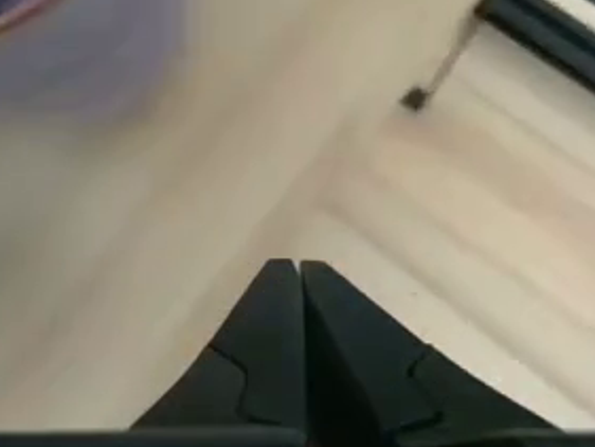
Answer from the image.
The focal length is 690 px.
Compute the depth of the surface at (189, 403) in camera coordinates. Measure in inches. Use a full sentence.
The camera sees the surface at (189, 403) at a depth of 2.5 inches.

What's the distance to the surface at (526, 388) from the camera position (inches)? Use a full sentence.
Along the camera's viewing axis, the surface at (526, 388) is 13.7 inches out.

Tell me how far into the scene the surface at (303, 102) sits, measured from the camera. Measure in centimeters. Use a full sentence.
The range from the camera to the surface at (303, 102) is 21.0 centimeters.

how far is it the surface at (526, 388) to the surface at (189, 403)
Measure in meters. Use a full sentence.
distance from the surface at (526, 388) to the surface at (189, 403) is roughly 0.314 meters

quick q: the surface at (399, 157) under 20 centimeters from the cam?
No

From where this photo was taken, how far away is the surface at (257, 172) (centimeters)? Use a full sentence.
The surface at (257, 172) sits 21.2 centimeters from the camera.

